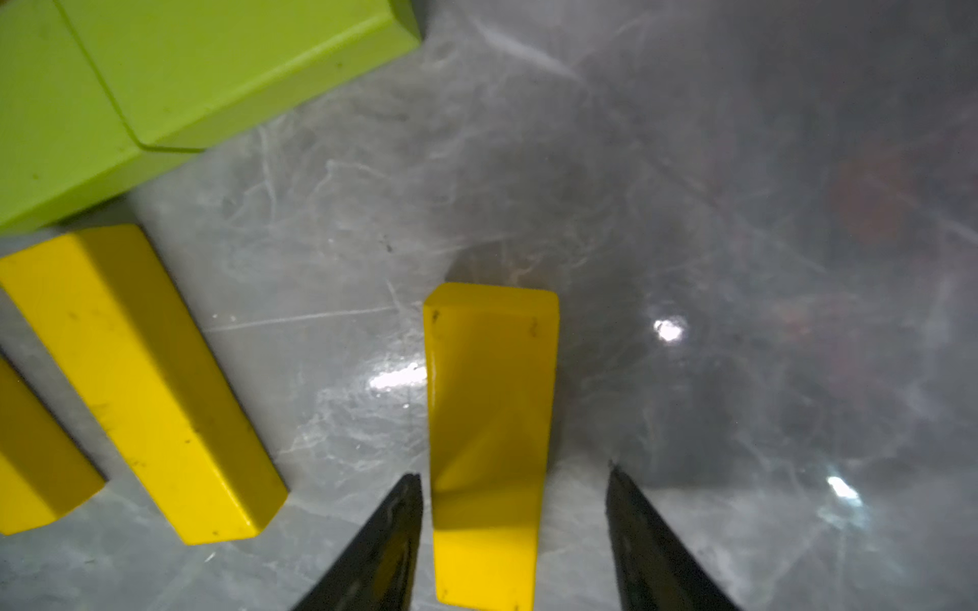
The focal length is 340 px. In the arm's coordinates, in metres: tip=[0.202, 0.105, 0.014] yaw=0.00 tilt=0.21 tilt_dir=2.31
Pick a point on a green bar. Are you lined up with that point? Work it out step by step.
Green bar: at (158, 78)
Where the gripper would land: (505, 493)
Error right in the picture ≈ -0.067 m
Error up in the picture ≈ 0.095 m
Picture right, in the arm's axes = (cos(yaw), sin(yaw)) = (cos(0.00), sin(0.00)) = (1.000, 0.000)
Picture up, in the arm's axes = (-sin(yaw), cos(yaw)) = (0.000, 1.000)
Move = error right × picture right + error up × picture up = -0.067 × (1.000, 0.000) + 0.095 × (0.000, 1.000) = (-0.067, 0.095) m
New position = tip + move = (0.202, 0.105) + (-0.067, 0.095) = (0.135, 0.200) m
Distance to move = √((-0.067)² + 0.095²) = 0.116 m
Lined up (within 0.02 m)? 0.116 ≥ 0.02, so no
